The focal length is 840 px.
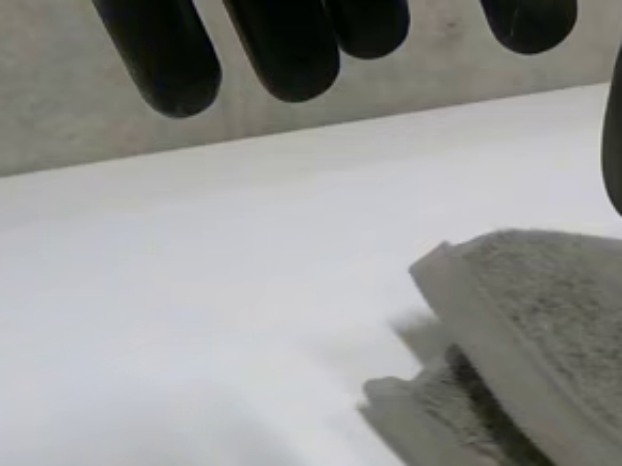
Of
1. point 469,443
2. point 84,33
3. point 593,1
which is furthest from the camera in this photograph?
point 593,1

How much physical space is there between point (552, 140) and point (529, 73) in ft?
0.759

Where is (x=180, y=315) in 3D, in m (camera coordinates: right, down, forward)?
(-0.053, 0.033, 0.367)

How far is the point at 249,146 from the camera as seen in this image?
27.66 inches

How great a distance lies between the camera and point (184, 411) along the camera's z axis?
290 mm

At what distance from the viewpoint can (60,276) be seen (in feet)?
1.410

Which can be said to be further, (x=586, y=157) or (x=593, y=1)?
(x=593, y=1)

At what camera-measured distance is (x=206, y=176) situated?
605mm

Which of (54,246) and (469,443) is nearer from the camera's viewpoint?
(469,443)

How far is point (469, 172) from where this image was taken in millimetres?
541

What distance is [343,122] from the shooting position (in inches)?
30.00

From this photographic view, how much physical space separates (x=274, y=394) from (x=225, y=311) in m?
0.080

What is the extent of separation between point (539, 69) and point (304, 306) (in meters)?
0.551

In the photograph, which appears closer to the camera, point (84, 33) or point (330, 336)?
point (330, 336)

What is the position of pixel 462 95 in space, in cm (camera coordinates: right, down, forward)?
(14.7, -13.4, 79.7)

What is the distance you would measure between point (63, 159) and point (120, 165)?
48 millimetres

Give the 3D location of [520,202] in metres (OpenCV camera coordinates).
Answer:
(0.118, -0.017, 0.465)

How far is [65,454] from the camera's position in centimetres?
27.6

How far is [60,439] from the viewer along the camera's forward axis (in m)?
0.284

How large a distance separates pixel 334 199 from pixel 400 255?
11.7 cm

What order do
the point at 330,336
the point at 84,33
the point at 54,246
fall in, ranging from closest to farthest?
1. the point at 330,336
2. the point at 54,246
3. the point at 84,33

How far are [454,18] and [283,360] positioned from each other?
1.770 ft

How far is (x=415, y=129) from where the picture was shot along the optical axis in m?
0.697
